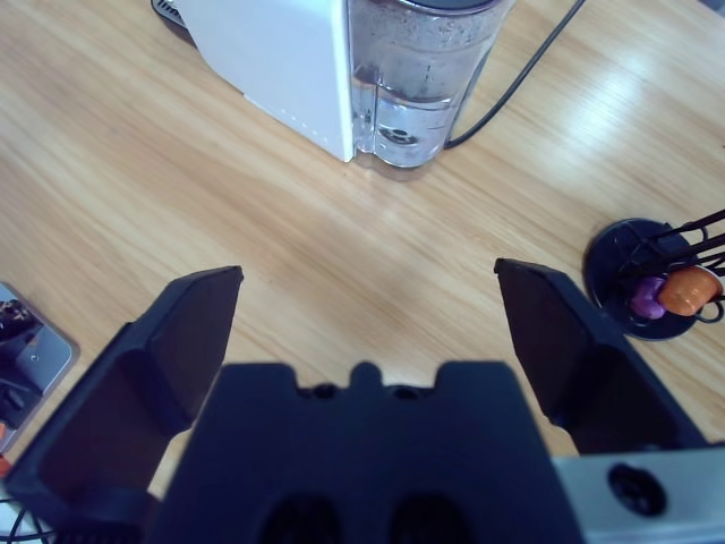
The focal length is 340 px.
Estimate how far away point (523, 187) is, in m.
0.318
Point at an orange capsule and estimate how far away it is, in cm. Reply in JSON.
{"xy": [691, 288], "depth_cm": 22.8}
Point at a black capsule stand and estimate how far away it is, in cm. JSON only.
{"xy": [632, 249], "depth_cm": 29.7}
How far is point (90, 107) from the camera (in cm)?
32.4
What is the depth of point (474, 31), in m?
0.165
